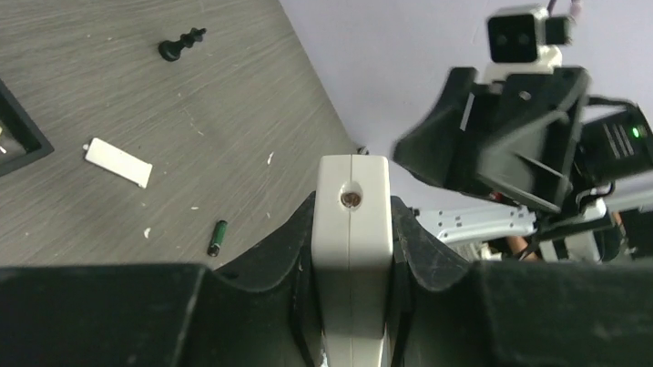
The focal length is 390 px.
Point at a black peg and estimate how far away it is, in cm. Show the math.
Pixel: (181, 43)
Opposite edges: (161, 55), (205, 33)
Apparent span = √((205 − 161)² + (55 − 33)²) = 49 px
Physical span ≈ 5.9 cm
Depth = focal length × physical span ÷ apparent span = 390 × 5.9 ÷ 49 = 47.0 cm
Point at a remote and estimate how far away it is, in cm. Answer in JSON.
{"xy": [352, 231], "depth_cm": 9.3}
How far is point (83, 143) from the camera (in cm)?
35.0
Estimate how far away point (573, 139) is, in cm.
26.0
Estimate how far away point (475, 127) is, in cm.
31.6
